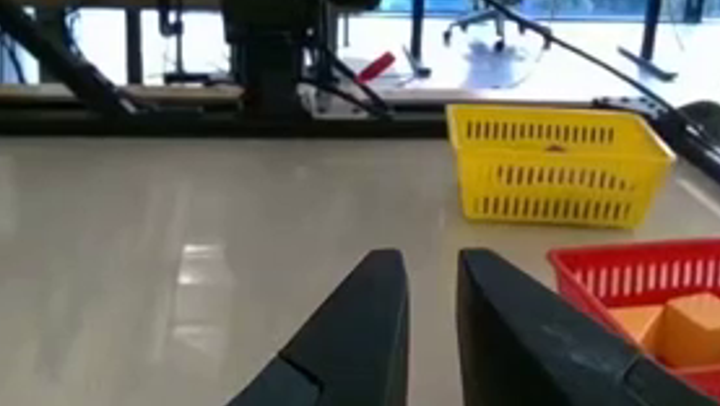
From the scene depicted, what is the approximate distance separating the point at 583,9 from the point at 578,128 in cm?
427.6

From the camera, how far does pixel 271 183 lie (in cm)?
64.9

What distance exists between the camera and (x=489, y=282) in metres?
0.095

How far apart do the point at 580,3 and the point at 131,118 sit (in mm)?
4271

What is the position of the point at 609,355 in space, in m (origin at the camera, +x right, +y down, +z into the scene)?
(0.022, 0.014, 0.076)

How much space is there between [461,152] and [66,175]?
30.2 centimetres

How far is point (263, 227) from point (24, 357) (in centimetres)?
19.2

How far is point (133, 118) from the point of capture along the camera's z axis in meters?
0.736

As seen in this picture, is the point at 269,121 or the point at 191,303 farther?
the point at 269,121

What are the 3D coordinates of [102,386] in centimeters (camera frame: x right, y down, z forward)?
(-12.0, 8.5, 39.9)

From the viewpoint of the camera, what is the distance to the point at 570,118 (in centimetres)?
62.9

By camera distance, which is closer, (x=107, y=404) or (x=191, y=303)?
(x=107, y=404)

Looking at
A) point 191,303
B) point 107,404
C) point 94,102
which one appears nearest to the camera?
point 107,404

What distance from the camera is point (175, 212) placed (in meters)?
0.589

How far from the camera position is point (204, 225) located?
1.875 ft

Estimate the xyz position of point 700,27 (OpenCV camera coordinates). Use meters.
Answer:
(1.894, -0.978, 4.609)

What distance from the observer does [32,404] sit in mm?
385

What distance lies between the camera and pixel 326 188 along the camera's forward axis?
642 mm

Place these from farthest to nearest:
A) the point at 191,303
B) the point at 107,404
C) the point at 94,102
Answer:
the point at 94,102 → the point at 191,303 → the point at 107,404

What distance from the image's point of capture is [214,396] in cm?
39.6

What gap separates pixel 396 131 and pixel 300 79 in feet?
0.322

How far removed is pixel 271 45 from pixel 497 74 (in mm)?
3684

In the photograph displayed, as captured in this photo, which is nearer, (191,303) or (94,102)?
(191,303)
